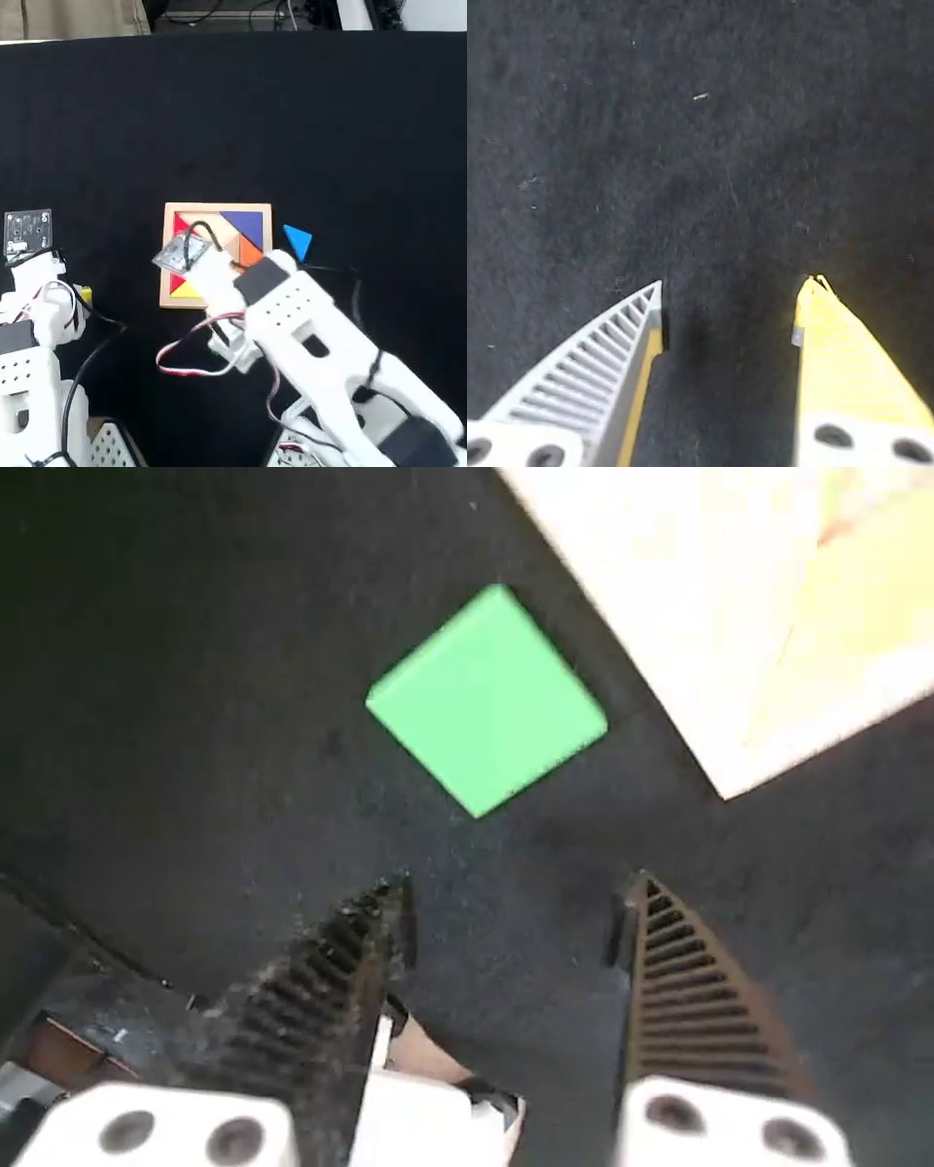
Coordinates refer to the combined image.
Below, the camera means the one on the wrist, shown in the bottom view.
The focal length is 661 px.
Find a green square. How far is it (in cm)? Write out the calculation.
Pixel: (486, 699)
Endpoints: (429, 638), (544, 775)
Apparent size = √((544 - 429)² + (775 - 638)²) = 179 px
Real size ≈ 3.8 cm
Depth = focal length × real size / apparent size = 661 × 3.8 / 179 = 14.0 cm
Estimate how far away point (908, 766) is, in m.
0.147
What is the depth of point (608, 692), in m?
0.141
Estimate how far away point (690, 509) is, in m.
0.119
